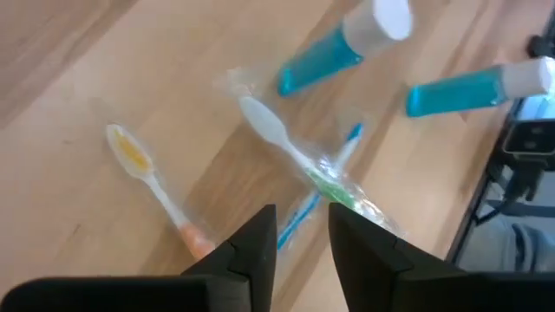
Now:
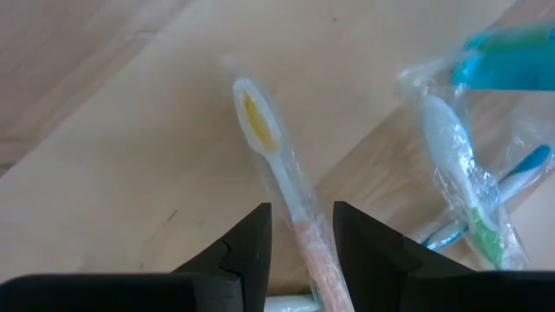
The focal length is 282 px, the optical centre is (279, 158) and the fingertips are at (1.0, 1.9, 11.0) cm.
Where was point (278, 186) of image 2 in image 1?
[156, 198]
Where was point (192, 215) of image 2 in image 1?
[96, 224]
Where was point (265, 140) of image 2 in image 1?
[142, 163]
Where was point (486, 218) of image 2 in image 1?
[325, 176]
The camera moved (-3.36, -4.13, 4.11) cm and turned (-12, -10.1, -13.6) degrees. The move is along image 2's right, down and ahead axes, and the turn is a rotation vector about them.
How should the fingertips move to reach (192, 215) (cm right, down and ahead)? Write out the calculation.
Same point in image 1: (96, 224)
Lens distortion: small
Corrected for the turn = (96, 224) rotated by (12, 10.1, 13.6) degrees = (159, 126)
Parallax in y = 126 - 215 = -89 px
Pixels from centre = 126 - 158 = -32 px
Depth = (focal length * move down - pixels from centre * move ahead) / parallax = (282 * (-4.13) - (-32) * 4.11) / (-89) = (-1164.66 - (-131.52)) / (-89) = -1033.14 / (-89) = 11.6 cm
Right of the camera = (x - centre x) * depth / focal length = (192 - 279) * 11.6 / 282 = -3.6 cm
Down from the camera = (y - centre y) * depth / focal length = (215 - 158) * 11.6 / 282 = 2.3 cm
Offset = (right, down, depth) - fingertips = (-3.6, 2.3, 11.6) - (1.0, 1.9, 11.0) = (-4.6, 0.4, 0.6) cm
If I closed now, would that point be between the fingertips? maybe
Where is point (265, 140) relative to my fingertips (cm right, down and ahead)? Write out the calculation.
Same point in image 1: (142, 163)
Lens distortion: small
Corrected for the turn = (142, 163) rotated by (12, 10.1, 13.6) degrees = (205, 80)
Parallax in x = 205 - 265 = -60 px
Pixels from centre = 205 - 279 = -74 px
Depth = (focal length * move right - pixels from centre * move ahead) / parallax = (282 * (-3.36) - (-74) * 4.11) / (-60) = (-947.52 - (-304.14)) / (-60) = -643.38 / (-60) = 10.7 cm
Right of the camera = (x - centre x) * depth / focal length = (265 - 279) * 10.7 / 282 = -0.5 cm
Down from the camera = (y - centre y) * depth / focal length = (140 - 158) * 10.7 / 282 = -0.7 cm
Offset = (right, down, depth) - fingertips = (-0.5, -0.7, 10.7) - (1.0, 1.9, 11.0) = (-1.5, -2.6, -0.3) cm
If I closed now, would that point be between the fingertips? no
